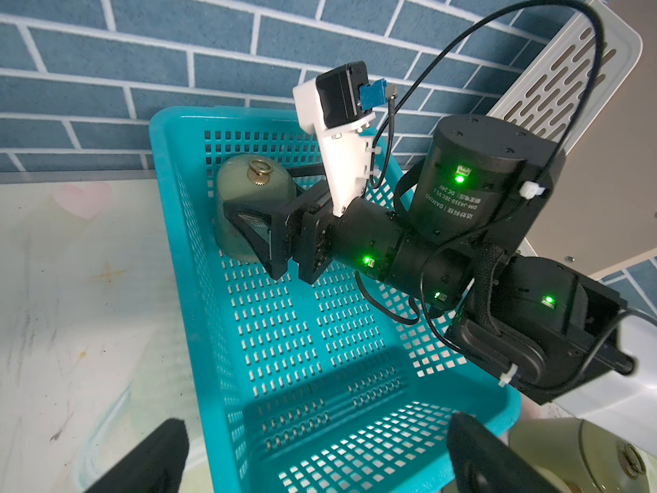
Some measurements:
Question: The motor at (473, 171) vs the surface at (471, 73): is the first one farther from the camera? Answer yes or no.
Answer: No.

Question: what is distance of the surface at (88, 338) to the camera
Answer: 24.2 centimetres.

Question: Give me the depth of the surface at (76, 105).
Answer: 27.9 centimetres.

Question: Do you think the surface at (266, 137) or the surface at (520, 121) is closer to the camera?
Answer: The surface at (266, 137).

